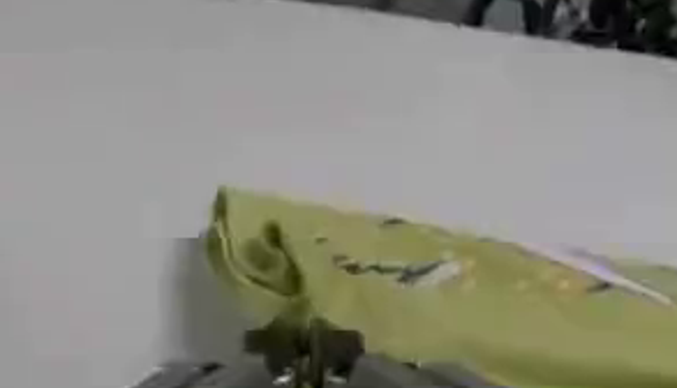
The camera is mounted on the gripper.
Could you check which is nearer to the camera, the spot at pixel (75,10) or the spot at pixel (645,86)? The spot at pixel (75,10)
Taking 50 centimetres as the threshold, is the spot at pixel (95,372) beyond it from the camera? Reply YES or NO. NO
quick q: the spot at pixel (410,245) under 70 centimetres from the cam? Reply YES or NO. YES
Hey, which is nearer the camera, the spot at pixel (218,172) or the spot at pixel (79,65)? The spot at pixel (218,172)
